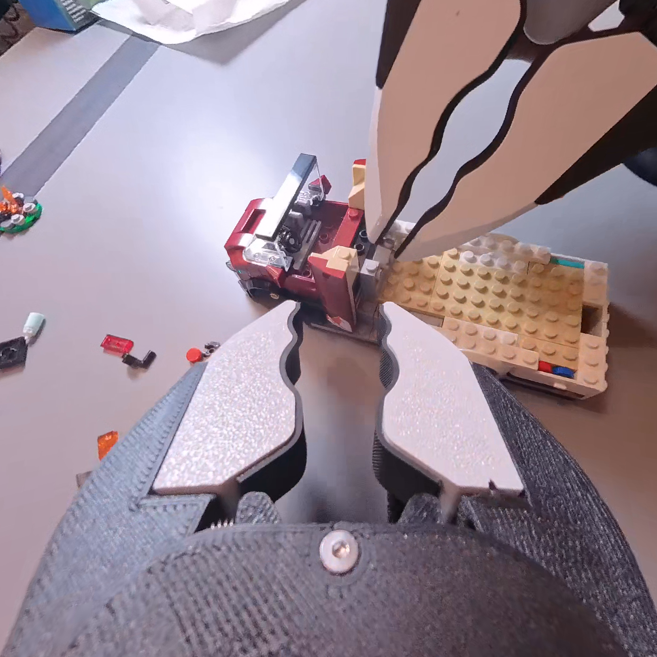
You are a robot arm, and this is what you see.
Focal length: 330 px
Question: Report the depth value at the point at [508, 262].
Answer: approximately 15.6 centimetres

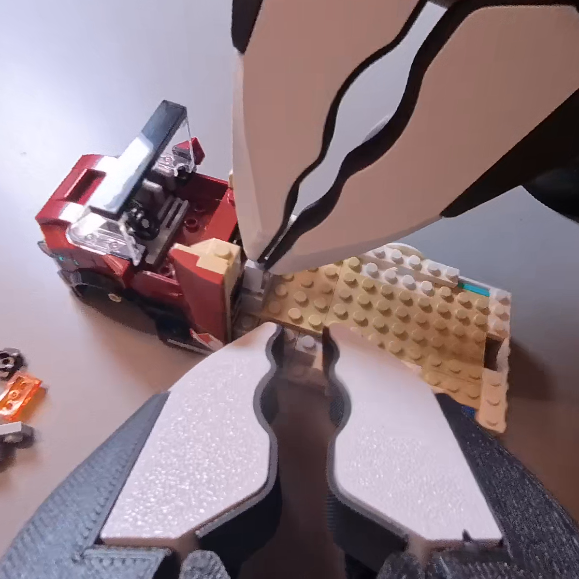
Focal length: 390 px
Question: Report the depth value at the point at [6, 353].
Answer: approximately 14.3 centimetres

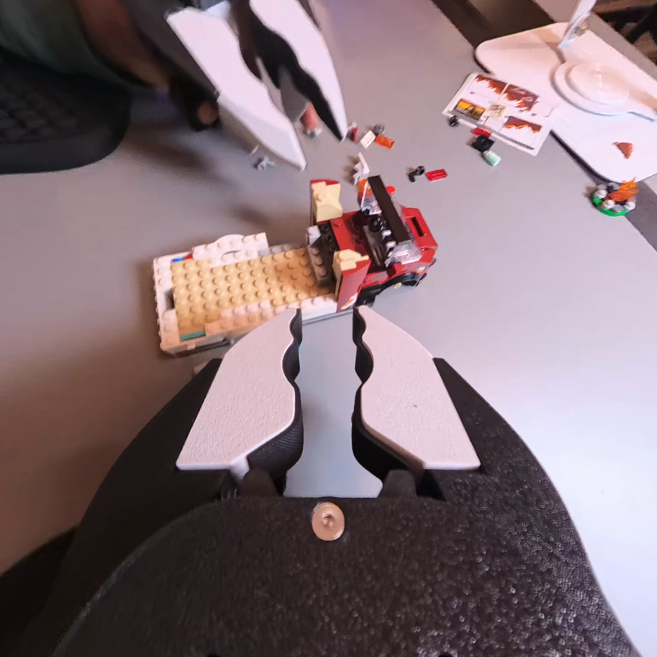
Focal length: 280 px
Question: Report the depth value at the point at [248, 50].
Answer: approximately 18.4 centimetres

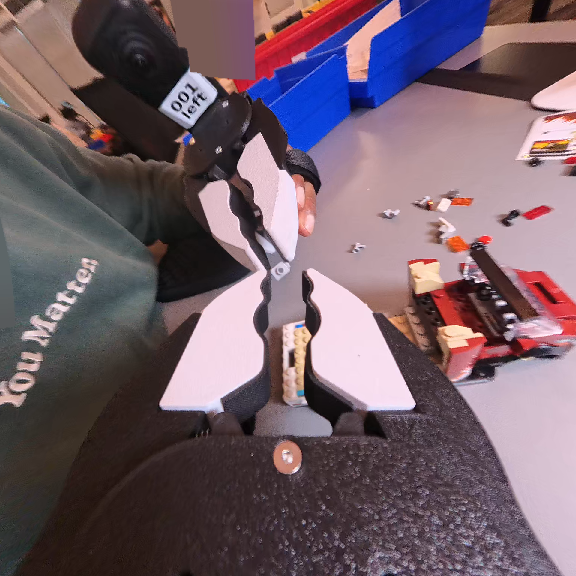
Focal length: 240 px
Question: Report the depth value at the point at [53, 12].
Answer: approximately 423.3 centimetres

